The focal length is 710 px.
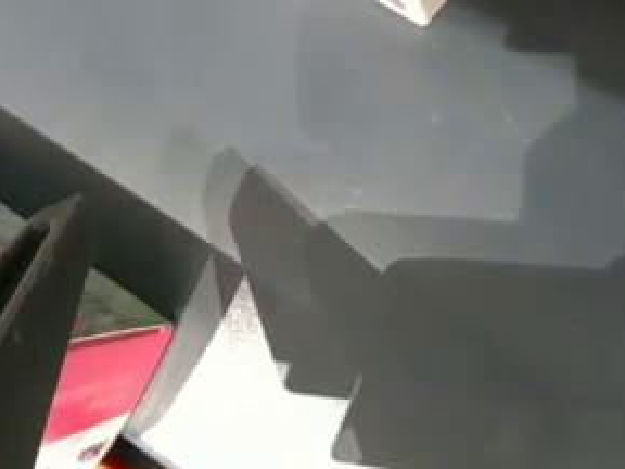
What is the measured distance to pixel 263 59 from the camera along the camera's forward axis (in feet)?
0.547

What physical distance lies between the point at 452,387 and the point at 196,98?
0.090 m

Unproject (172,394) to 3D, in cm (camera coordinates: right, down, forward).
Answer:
(-3.4, 3.9, 17.0)

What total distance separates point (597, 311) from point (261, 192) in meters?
0.079

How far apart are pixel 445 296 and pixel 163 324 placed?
65 mm

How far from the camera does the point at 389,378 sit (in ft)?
0.524

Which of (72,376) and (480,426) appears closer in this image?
(72,376)

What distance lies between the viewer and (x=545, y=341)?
152 mm

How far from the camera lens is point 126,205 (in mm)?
174

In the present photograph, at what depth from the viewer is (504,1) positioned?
155 mm

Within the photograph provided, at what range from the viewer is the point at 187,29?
0.171 metres

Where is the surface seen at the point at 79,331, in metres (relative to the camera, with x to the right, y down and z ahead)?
(-0.044, 0.018, 0.132)

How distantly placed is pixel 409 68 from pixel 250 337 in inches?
2.81

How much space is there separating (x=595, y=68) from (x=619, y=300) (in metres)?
0.049

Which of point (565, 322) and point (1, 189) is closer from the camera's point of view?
point (565, 322)

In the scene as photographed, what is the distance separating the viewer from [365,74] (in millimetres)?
161

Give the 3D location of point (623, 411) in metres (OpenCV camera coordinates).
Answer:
(0.066, 0.038, 0.149)

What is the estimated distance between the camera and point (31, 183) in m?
0.179

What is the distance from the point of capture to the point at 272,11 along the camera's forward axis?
0.166 meters

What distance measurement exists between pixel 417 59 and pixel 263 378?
8.1 cm

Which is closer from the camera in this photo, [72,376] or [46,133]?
[72,376]
